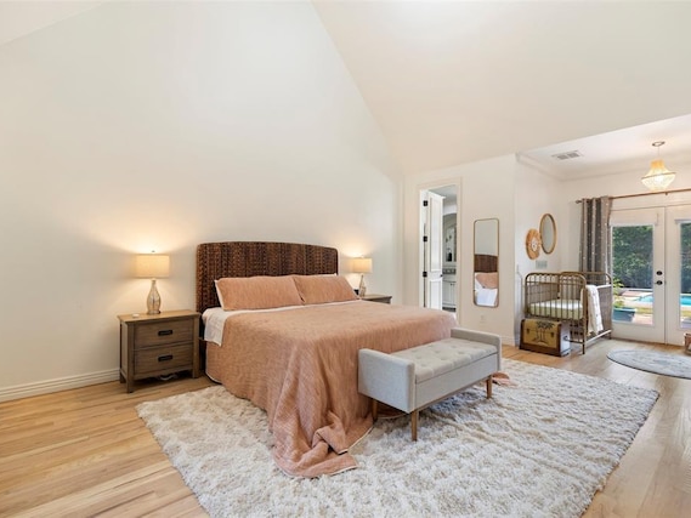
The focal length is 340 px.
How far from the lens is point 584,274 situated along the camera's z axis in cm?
539

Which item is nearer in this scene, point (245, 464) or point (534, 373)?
point (245, 464)

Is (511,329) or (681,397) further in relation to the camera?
(511,329)

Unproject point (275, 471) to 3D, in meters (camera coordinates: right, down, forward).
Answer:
(-0.38, 1.15, 1.87)

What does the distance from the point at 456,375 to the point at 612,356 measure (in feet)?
9.92

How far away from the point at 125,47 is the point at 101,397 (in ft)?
10.4

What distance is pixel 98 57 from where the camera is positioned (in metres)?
3.11

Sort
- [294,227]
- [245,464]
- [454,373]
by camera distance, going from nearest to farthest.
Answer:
[245,464], [454,373], [294,227]

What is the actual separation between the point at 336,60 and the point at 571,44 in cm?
285

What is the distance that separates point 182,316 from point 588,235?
5.88 meters

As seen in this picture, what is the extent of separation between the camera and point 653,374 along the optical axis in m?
3.54

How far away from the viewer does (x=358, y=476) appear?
1823 millimetres

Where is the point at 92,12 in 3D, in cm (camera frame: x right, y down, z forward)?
(-226, -220, 307)

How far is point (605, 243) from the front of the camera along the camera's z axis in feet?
17.3

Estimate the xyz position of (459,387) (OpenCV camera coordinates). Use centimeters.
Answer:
(84, 94, 253)

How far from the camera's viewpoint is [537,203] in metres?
5.22

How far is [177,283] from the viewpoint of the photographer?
364 centimetres

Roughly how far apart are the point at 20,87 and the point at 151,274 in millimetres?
1804

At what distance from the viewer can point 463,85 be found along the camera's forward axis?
4168mm

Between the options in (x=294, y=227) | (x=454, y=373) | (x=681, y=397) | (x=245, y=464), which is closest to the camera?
(x=245, y=464)

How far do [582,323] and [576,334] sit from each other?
9.1 inches

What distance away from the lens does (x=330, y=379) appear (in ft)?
7.39

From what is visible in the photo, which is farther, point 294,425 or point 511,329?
point 511,329
